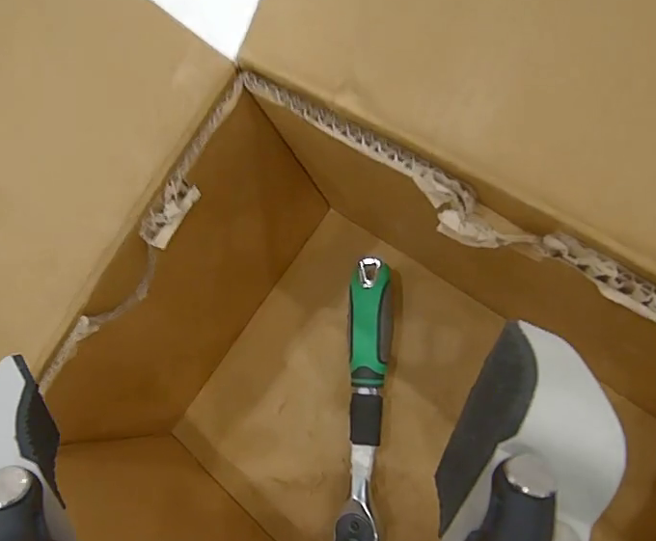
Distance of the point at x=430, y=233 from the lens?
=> Looks like 251 millimetres.
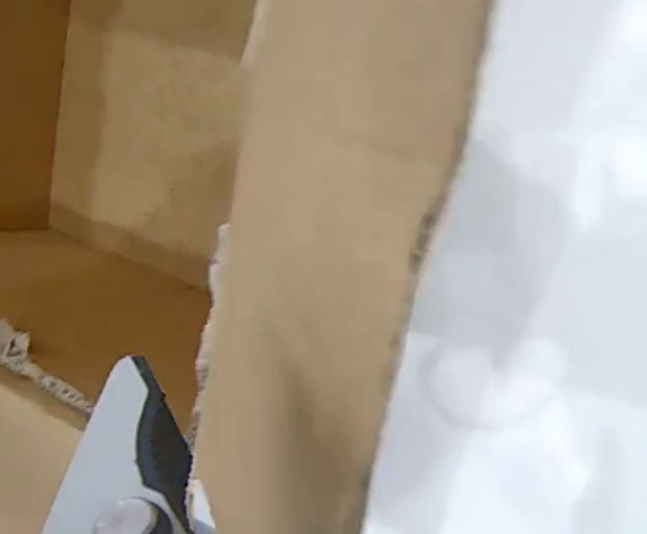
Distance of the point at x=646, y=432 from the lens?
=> Looks like 277 millimetres.
